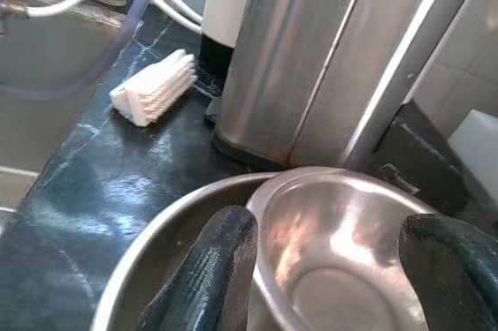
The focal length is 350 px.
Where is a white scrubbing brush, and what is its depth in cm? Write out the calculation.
Pixel: (144, 96)
Edges: (145, 68), (170, 105)
Size in pixels = √((170 − 145)² + (105 − 68)²) = 45 px
True size ≈ 3.1 cm
Depth = focal length × true size / size in pixels = 350 × 3.1 / 45 = 24.1 cm
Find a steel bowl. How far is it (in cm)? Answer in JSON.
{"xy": [339, 295], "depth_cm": 17.5}
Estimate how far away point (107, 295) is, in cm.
12.8
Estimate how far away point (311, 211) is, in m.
0.176
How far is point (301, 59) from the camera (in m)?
0.204
